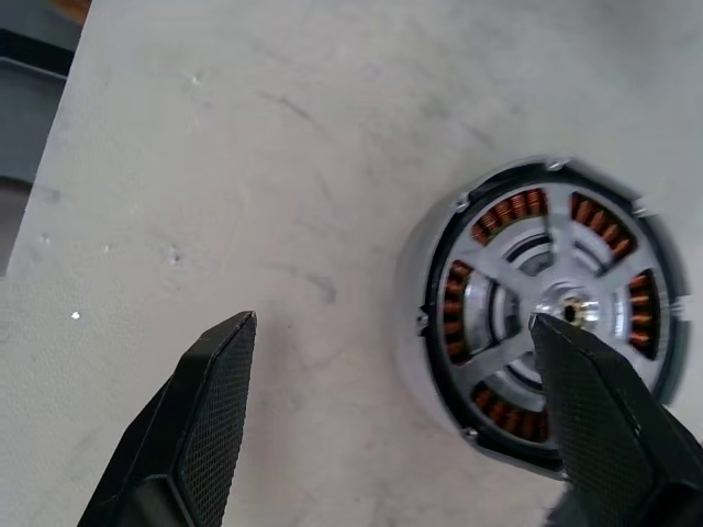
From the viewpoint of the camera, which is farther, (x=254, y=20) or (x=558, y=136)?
(x=558, y=136)

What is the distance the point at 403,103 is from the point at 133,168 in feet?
0.309

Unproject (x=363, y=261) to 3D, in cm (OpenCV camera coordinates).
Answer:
(0.5, 0.0, 14.6)

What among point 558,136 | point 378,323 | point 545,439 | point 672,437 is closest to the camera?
point 672,437

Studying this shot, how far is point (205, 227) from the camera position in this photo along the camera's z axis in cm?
13.3

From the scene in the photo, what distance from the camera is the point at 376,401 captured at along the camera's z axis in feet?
0.461

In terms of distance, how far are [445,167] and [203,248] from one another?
8.9 cm

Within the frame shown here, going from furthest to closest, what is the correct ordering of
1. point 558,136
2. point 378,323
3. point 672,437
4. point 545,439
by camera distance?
point 558,136
point 378,323
point 545,439
point 672,437

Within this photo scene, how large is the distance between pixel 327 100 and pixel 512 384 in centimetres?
10.8

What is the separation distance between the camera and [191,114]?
13.7 cm

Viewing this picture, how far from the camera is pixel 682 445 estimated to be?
6.3cm

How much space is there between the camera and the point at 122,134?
0.130 m

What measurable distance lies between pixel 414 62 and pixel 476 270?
89 mm

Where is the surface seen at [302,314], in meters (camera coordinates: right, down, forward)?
(-0.014, 0.017, 0.138)

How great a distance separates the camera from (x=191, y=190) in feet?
0.439

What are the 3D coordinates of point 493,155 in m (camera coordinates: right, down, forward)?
(0.055, -0.040, 0.164)

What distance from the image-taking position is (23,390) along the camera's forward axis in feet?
0.377

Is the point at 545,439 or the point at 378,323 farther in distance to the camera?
the point at 378,323

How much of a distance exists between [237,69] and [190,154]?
33 millimetres

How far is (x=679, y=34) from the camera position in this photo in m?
0.197

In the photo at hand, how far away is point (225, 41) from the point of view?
5.63 inches

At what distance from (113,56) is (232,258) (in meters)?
0.072

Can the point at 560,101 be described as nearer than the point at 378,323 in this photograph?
No
